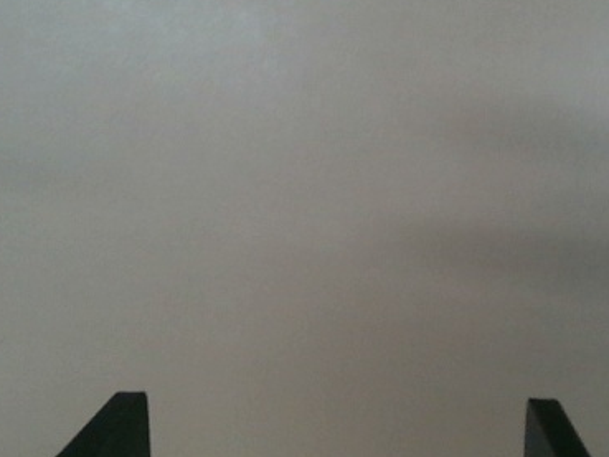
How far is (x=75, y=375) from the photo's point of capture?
55.9 centimetres

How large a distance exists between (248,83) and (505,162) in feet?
0.684

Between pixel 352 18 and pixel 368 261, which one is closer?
pixel 352 18

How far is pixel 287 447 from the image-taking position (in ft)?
1.813

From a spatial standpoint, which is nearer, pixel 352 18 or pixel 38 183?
pixel 352 18

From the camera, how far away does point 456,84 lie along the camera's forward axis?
1.563ft

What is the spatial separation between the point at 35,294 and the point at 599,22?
0.495 m

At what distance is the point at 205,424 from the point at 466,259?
10.14 inches

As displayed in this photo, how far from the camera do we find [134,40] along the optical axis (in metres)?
0.495

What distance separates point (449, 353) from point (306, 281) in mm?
132

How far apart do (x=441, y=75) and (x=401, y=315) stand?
0.194 m

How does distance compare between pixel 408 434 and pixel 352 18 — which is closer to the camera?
pixel 352 18

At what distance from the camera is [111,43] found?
0.498 m

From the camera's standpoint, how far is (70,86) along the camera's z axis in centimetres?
50.8

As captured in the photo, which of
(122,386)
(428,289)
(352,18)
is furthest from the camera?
(122,386)

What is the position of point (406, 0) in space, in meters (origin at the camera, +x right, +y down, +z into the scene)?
(0.077, -0.172, 0.467)

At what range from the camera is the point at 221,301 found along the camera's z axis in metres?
0.532

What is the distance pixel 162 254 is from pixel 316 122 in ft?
0.533

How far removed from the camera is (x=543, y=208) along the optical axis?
19.24 inches

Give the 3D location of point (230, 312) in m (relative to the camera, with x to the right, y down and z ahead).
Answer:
(-0.059, 0.068, 0.533)

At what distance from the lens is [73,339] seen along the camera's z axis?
0.552 m

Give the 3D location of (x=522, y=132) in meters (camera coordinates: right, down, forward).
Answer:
(0.169, -0.074, 0.479)

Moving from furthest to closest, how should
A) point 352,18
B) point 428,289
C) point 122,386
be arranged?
1. point 122,386
2. point 428,289
3. point 352,18
